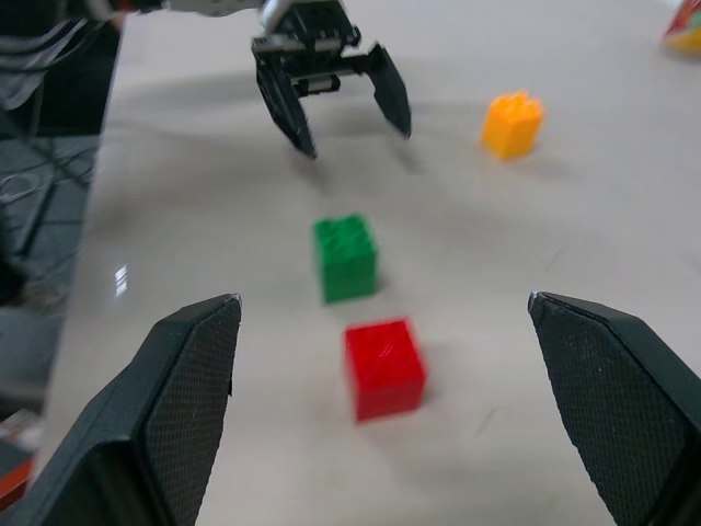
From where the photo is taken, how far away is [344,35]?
30.6 centimetres

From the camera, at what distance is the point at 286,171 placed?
0.33m

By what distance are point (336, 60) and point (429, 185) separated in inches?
4.69

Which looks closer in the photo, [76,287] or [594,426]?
[594,426]

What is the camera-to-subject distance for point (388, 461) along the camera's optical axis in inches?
7.60

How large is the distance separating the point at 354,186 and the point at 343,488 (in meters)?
0.20

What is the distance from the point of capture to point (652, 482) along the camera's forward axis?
0.06m

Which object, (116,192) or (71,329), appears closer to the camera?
(71,329)

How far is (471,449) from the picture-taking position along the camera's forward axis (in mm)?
194

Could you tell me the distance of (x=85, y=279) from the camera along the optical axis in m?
0.26

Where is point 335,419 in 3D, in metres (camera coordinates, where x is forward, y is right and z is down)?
(0.206, -0.007, 0.074)

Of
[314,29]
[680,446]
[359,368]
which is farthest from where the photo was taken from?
[314,29]

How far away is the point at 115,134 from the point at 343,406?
311 millimetres

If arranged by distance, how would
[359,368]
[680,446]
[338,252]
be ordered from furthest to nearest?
[338,252]
[359,368]
[680,446]

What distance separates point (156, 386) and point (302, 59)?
30.5cm

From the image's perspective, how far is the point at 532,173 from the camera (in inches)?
13.55

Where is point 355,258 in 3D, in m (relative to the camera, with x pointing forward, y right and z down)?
(0.230, 0.002, -0.003)

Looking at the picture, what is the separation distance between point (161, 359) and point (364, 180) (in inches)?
10.89

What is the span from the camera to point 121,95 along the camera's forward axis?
16.35 inches

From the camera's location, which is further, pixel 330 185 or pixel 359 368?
pixel 330 185

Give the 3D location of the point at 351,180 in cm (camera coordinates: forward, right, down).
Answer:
(32.8, 0.0, -6.2)

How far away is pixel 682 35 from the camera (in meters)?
0.53

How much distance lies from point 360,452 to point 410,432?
2.5cm
